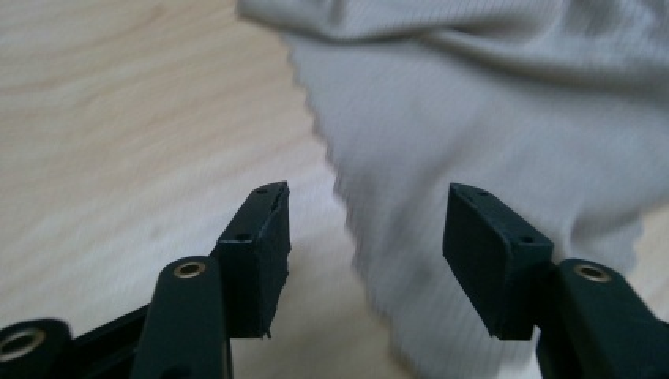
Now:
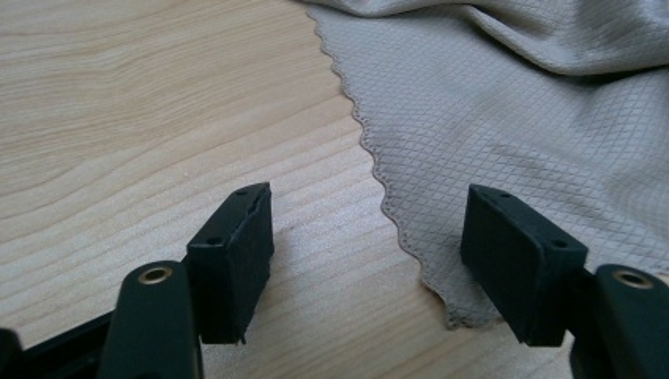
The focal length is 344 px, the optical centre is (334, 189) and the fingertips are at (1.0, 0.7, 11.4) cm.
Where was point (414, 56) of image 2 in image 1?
[392, 86]
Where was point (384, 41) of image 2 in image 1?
[361, 70]
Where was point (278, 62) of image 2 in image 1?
[249, 97]
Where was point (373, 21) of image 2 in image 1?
[350, 48]
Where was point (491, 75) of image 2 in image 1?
[472, 106]
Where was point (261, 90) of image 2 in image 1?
[230, 131]
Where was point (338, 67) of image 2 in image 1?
[312, 100]
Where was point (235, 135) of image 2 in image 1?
[205, 182]
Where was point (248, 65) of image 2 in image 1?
[217, 101]
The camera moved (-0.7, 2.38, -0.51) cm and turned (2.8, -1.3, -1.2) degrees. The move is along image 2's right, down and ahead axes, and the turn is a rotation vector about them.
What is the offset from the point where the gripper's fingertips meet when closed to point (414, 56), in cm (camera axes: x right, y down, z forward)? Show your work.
Same point in image 1: (392, 86)
Lens distortion: small
With the camera's turn undone = (392, 86) rotated by (-2.8, 1.3, 1.2) degrees = (401, 105)
Shift in y = 105 - 56 = 49 px
Pixels from centre = 105 - 189 = -84 px
Depth = (focal length * move down - pixels from centre * move ahead) / shift = (344 * 2.38 - (-84) * (-0.51)) / 49 = (818.72 - 42.84) / 49 = 775.88 / 49 = 15.8 cm
Right of the camera = (x - centre x) * depth / focal length = (414 - 334) * 15.8 / 344 = 3.7 cm
Down from the camera = (y - centre y) * depth / focal length = (56 - 189) * 15.8 / 344 = -6.1 cm
From the fingertips = (right, down, depth) - fingertips = (3.7, -6.1, 15.8) - (1.0, 0.7, 11.4) = (2.7, -6.8, 4.4) cm
Between the fingers? no
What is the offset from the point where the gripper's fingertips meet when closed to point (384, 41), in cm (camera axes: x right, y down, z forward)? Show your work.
Same point in image 1: (361, 70)
Lens distortion: small
With the camera's turn undone = (361, 70) rotated by (-2.8, 1.3, 1.2) degrees = (371, 89)
Shift in y = 89 - 41 = 48 px
Pixels from centre = 89 - 189 = -100 px
Depth = (focal length * move down - pixels from centre * move ahead) / shift = (344 * 2.38 - (-100) * (-0.51)) / 48 = (818.72 - 51) / 48 = 767.72 / 48 = 16.0 cm
Right of the camera = (x - centre x) * depth / focal length = (384 - 334) * 16.0 / 344 = 2.3 cm
Down from the camera = (y - centre y) * depth / focal length = (41 - 189) * 16.0 / 344 = -6.9 cm
From the fingertips = (right, down, depth) - fingertips = (2.3, -6.9, 16.0) - (1.0, 0.7, 11.4) = (1.3, -7.6, 4.6) cm
Between the fingers? no
